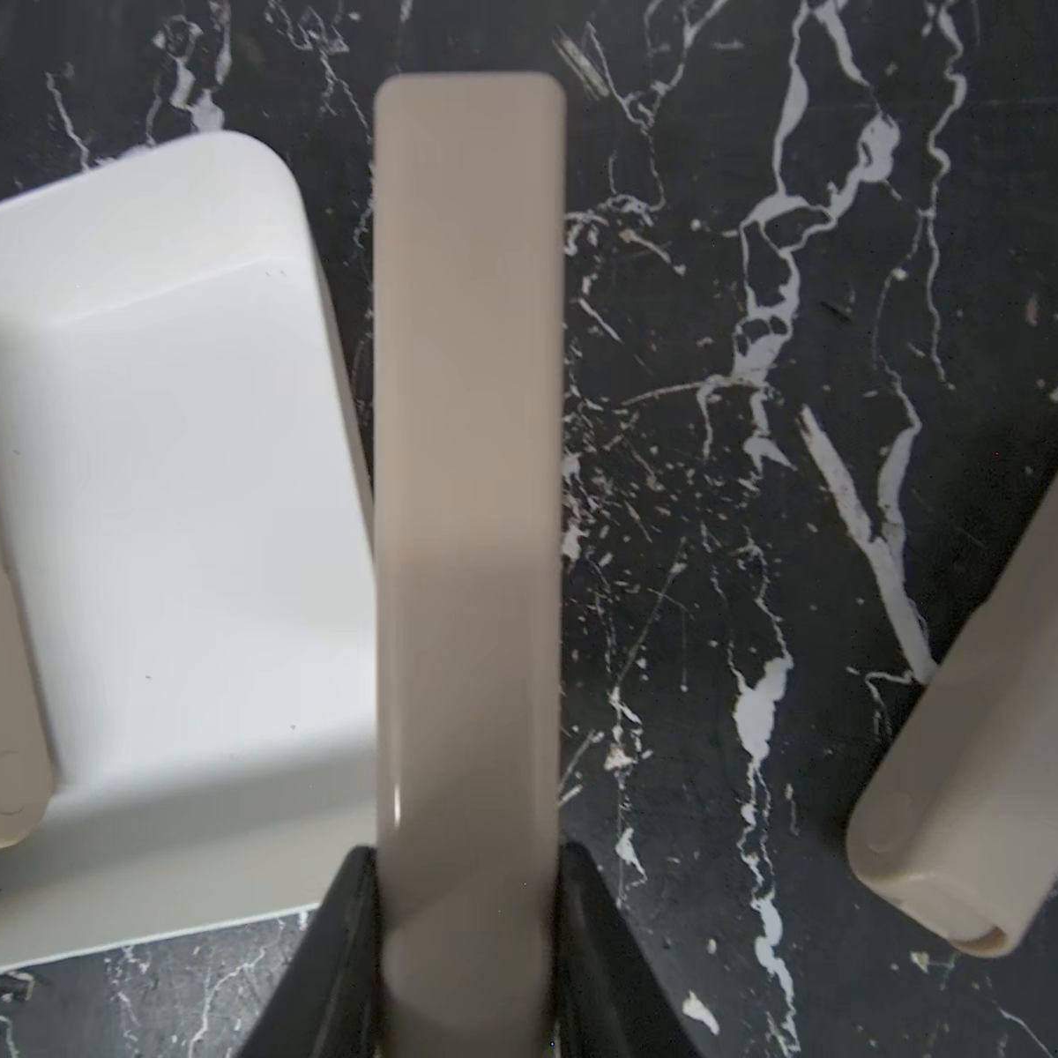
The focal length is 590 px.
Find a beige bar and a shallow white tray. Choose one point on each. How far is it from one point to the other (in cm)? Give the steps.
Beige bar: at (465, 130), depth ≈ 7.9 cm
Shallow white tray: at (124, 299), depth ≈ 20.2 cm
Difference in the image plane ≈ 12.1 cm
Depth difference = 20.2 - 7.9 = 12.3 cm
Total distance = √(difference in the image plane² + depth difference²) = √(12.1² + 12.3²) = 17.3 cm
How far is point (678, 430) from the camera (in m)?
0.179
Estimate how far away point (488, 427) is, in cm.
7.7
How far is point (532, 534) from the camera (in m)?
0.076
